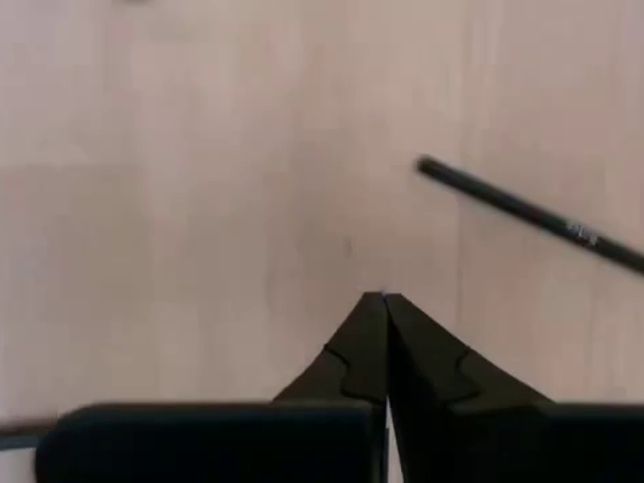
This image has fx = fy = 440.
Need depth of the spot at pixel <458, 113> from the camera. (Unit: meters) 0.126
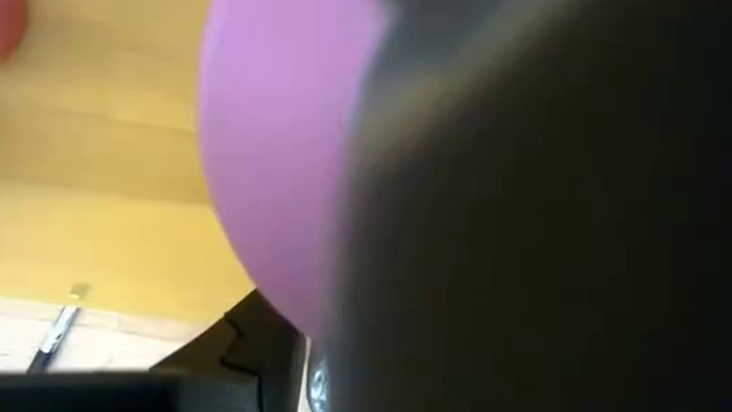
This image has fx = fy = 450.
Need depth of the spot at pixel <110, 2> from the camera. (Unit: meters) 0.150
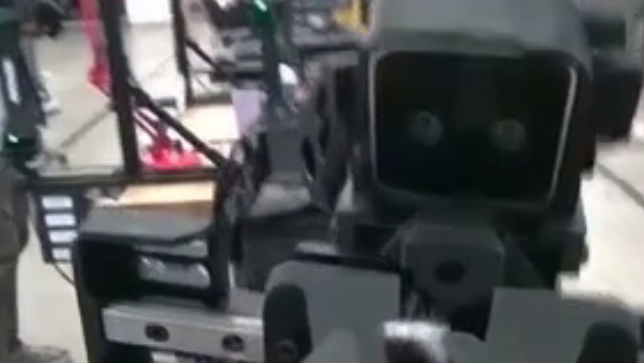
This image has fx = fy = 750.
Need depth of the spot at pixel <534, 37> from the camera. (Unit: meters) 0.156
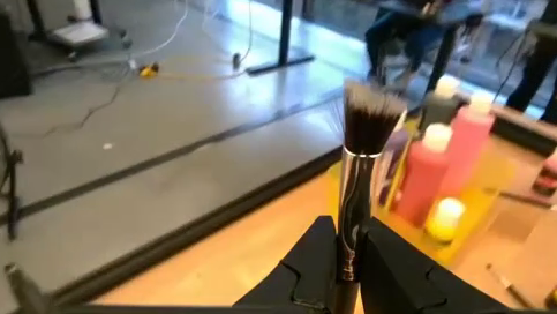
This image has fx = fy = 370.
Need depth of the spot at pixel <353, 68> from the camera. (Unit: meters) 3.369
